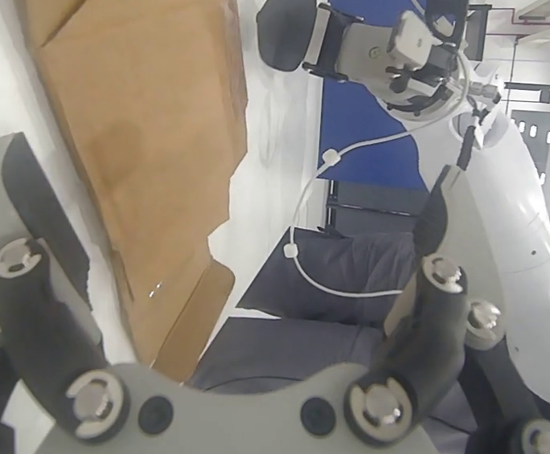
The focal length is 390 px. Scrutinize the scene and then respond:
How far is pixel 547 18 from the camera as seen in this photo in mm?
5964

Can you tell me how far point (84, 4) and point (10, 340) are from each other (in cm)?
10.0

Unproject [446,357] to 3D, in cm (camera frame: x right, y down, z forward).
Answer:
(3.1, 2.3, 7.7)

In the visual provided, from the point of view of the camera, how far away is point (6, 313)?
7.0 cm

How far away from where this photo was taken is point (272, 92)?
0.347 meters

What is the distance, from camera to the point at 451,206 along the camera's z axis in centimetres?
10.9

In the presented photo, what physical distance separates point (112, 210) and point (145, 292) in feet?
0.171

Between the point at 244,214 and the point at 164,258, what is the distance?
0.447 feet

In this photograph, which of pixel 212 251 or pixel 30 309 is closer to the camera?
pixel 30 309

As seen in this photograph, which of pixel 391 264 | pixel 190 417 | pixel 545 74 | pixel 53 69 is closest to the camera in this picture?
pixel 190 417

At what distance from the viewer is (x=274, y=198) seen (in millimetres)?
409

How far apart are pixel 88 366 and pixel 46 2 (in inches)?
3.91

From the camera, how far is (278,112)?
0.374m

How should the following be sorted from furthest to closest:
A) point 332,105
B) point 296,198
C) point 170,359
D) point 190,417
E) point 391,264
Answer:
point 391,264
point 332,105
point 296,198
point 170,359
point 190,417

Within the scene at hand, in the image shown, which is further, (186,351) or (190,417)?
(186,351)

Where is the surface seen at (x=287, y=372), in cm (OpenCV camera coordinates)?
(2.3, 28.3, 82.7)

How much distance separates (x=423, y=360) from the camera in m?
0.075

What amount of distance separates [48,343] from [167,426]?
25mm

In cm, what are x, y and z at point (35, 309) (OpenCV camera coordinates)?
(-4.4, 1.6, 7.1)

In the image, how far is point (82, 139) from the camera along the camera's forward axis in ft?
0.405

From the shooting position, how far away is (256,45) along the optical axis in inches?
11.22

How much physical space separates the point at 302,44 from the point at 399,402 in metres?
0.265
